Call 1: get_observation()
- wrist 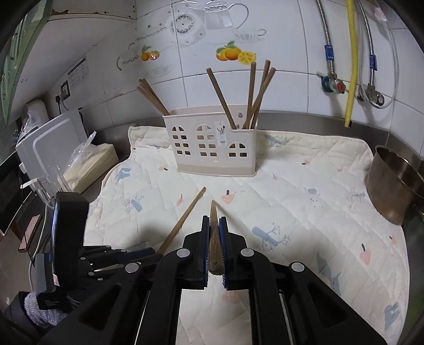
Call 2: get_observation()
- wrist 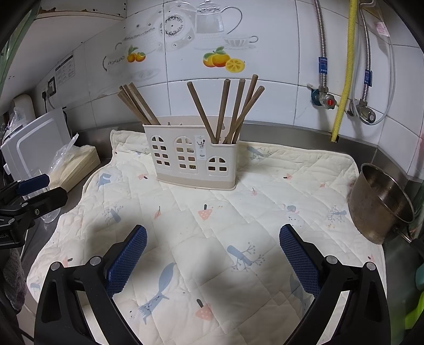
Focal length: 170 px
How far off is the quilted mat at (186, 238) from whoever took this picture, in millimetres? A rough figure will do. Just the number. 254
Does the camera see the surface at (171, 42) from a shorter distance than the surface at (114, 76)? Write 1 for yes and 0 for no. 1
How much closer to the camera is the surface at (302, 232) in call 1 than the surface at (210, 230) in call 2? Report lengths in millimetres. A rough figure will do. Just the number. 52
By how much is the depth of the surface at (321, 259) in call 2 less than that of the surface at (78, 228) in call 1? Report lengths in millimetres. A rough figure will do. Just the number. 31
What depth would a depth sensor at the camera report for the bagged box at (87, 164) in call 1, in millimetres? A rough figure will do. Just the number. 431
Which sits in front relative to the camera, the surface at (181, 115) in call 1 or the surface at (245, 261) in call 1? surface at (245, 261) in call 1
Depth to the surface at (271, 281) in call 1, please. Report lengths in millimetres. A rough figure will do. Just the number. 53
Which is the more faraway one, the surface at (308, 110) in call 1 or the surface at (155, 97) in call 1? surface at (308, 110) in call 1
